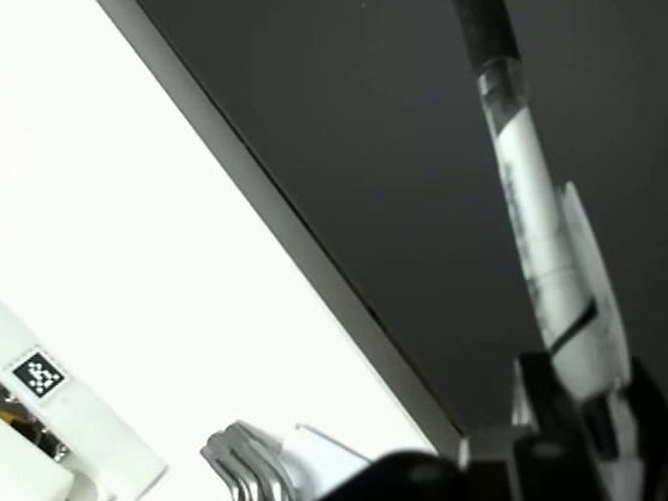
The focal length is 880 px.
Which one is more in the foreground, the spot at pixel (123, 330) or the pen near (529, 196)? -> The pen near (529, 196).
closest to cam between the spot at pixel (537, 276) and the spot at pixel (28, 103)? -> The spot at pixel (537, 276).
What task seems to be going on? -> Holding or moving a pen-like object
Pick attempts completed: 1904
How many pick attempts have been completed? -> 1904 pick attempts have been completed.
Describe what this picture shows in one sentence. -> A white pen-like object with a dark end is at a gripper on the right, with a bright white surface on the left, a dark grey area behind, and part of a white device with a square black-and-white marker at the lower left.
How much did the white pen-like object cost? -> I can't tell its price from the photo.
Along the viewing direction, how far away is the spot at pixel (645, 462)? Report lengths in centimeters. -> Roughly 13.3 centimeters.
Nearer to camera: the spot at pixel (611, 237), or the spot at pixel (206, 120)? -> The spot at pixel (611, 237).
